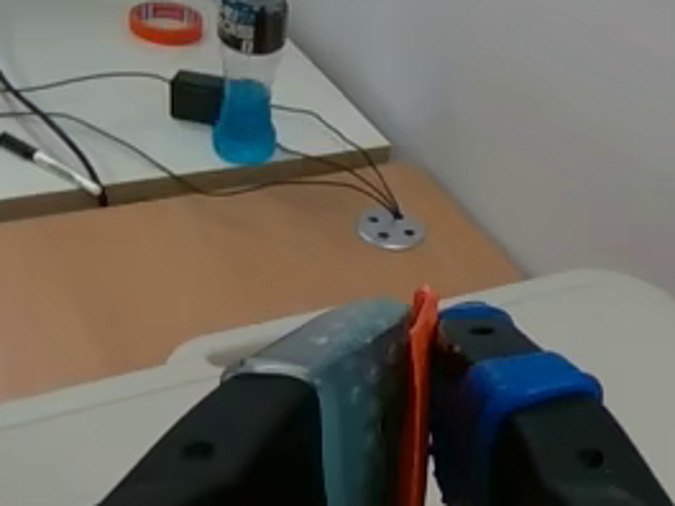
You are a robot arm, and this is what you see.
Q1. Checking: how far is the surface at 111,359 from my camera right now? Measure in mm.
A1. ~888 millimeters

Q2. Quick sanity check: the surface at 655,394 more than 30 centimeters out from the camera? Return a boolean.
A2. true

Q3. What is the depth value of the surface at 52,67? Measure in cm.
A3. ~125.4 centimeters

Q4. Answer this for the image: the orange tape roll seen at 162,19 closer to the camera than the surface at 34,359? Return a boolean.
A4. false

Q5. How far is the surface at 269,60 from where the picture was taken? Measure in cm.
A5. ~109.4 centimeters

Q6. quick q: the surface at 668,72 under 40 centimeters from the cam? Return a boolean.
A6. false

